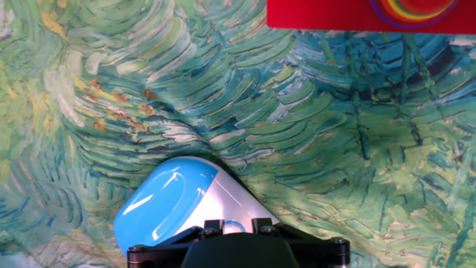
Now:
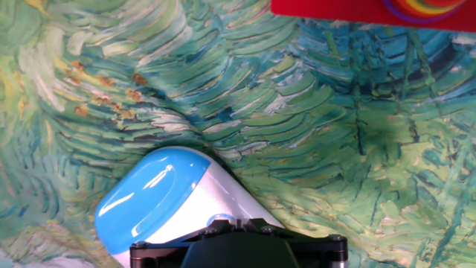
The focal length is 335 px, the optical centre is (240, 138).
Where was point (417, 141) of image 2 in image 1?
[421, 144]
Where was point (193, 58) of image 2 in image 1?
[197, 72]
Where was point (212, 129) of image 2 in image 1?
[217, 138]
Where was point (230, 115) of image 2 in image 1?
[235, 125]
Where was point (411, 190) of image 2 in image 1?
[418, 194]
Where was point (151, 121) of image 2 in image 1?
[162, 133]
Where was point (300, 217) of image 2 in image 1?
[309, 222]
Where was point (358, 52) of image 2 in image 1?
[355, 59]
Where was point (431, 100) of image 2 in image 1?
[431, 103]
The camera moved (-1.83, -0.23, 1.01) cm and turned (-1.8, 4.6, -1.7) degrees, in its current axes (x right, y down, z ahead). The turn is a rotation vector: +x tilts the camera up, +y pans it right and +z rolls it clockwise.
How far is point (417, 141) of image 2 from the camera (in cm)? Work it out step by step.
In image 1: (421, 144)
Lens distortion: small
With the camera's turn undone = (421, 144) rotated by (1.8, -4.6, 1.7) degrees = (387, 138)
Parallax in x = 387 - 417 = -30 px
Pixels from centre = 387 - 240 = 147 px
Depth = (focal length · move right - pixels from centre · move ahead) / parallax = (335 · (-1.83) - 147 · 1.01) / (-30) = (-613.05 - 148.47) / (-30) = -761.52 / (-30) = 25.4 cm
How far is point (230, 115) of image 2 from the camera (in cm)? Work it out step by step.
In image 1: (235, 125)
Lens distortion: small
With the camera's turn undone = (235, 125) rotated by (1.8, -4.6, 1.7) degrees = (209, 114)
Parallax in x = 209 - 230 = -21 px
Pixels from centre = 209 - 240 = -31 px
Depth = (focal length · move right - pixels from centre · move ahead) / parallax = (335 · (-1.83) - (-31) · 1.01) / (-21) = (-613.05 - (-31.31)) / (-21) = -581.74 / (-21) = 27.7 cm
